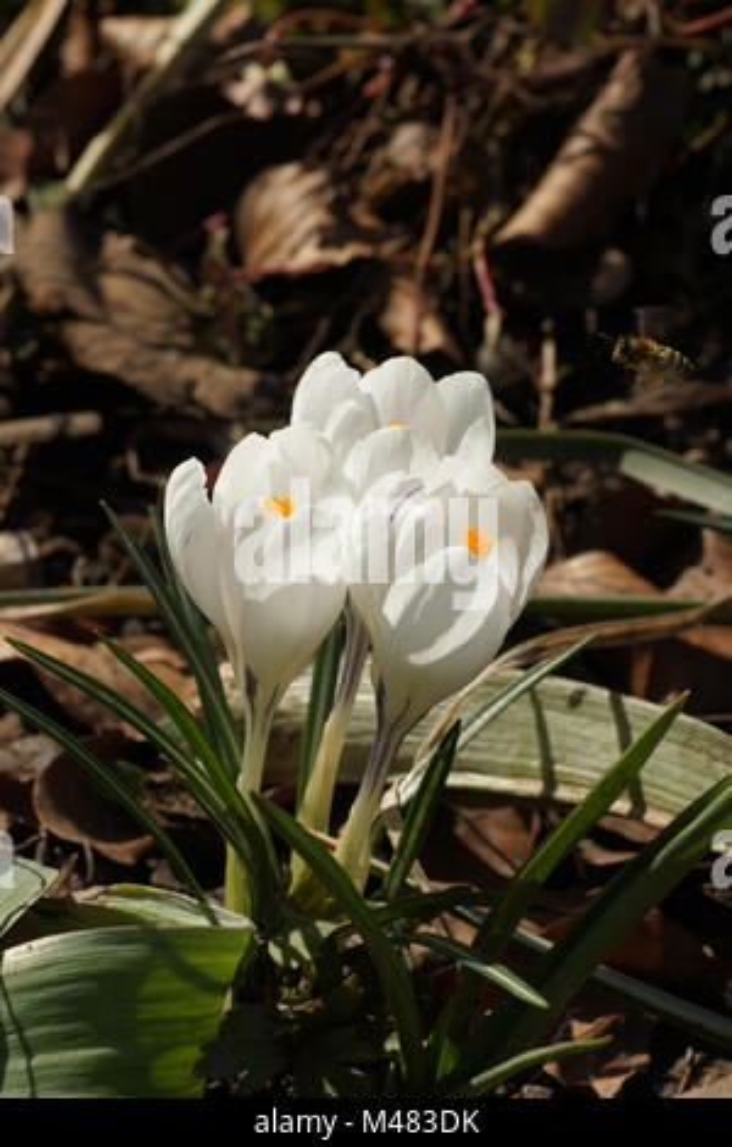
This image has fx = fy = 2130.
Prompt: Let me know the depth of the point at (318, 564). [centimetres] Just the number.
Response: 33.6

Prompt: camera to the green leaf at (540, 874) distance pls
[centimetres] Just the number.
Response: 35.5

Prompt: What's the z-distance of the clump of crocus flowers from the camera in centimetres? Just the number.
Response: 33.7

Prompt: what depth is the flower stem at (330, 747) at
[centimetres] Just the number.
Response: 37.5

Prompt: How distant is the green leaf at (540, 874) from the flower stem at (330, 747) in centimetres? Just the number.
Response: 4.5

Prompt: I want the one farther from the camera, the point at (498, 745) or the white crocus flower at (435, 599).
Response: point at (498, 745)

